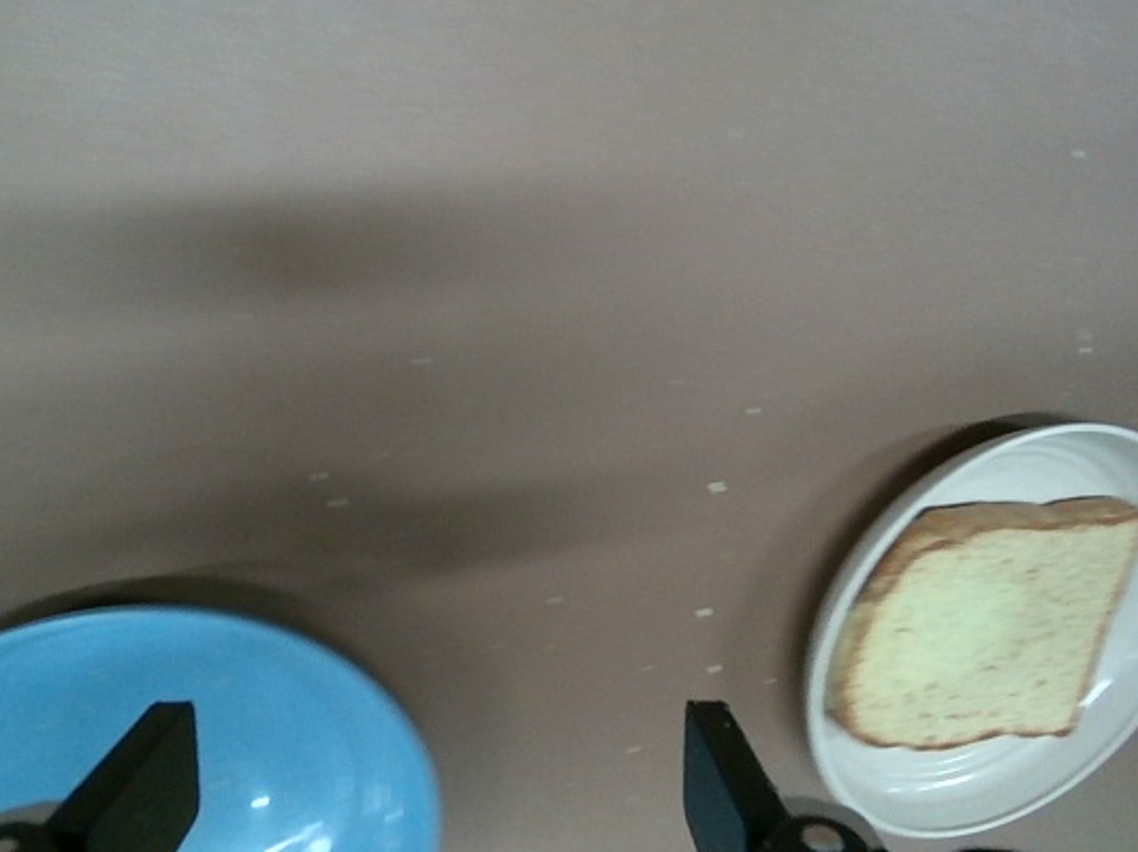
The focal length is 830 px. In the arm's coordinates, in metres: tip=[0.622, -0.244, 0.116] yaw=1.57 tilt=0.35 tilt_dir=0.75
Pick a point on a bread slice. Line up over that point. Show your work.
Bread slice: pixel (981, 620)
Going straight down, the gripper lands at: (374, 472)
Offset right in the image ≈ 0.247 m
Offset up in the image ≈ -0.092 m
Image right, in the arm's axes = (cos(yaw), sin(yaw)) = (cos(1.57), sin(1.57)) = (0.001, 1.000)
Image up, in the arm's axes = (-sin(yaw), cos(yaw)) = (-1.000, 0.001)
Move = offset right * image right + offset up * image up = 0.247 * (0.001, 1.000) + (-0.092) * (-1.000, 0.001) = (0.092, 0.247) m
Goal = tip + move = (0.622, -0.244) + (0.092, 0.247) = (0.714, 0.003) m
Length of the move = sqrt(0.092^2 + 0.247^2) = 0.264 m
Already lined up (within 0.02 m)? 0.264 >= 0.02, so no
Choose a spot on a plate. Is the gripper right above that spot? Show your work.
Plate: pixel (966, 791)
Going straight down, the gripper lands at: (374, 472)
Offset right in the image ≈ 0.264 m
Offset up in the image ≈ -0.192 m
Image right, in the arm's axes = (cos(yaw), sin(yaw)) = (cos(1.57), sin(1.57)) = (0.001, 1.000)
Image up, in the arm's axes = (-sin(yaw), cos(yaw)) = (-1.000, 0.001)
Move = offset right * image right + offset up * image up = 0.264 * (0.001, 1.000) + (-0.192) * (-1.000, 0.001) = (0.192, 0.264) m
Goal = tip + move = (0.622, -0.244) + (0.192, 0.264) = (0.814, 0.020) m
Length of the move = sqrt(0.192^2 + 0.264^2) = 0.326 m
Lined up (within 0.02 m)? 0.326 >= 0.02, so no
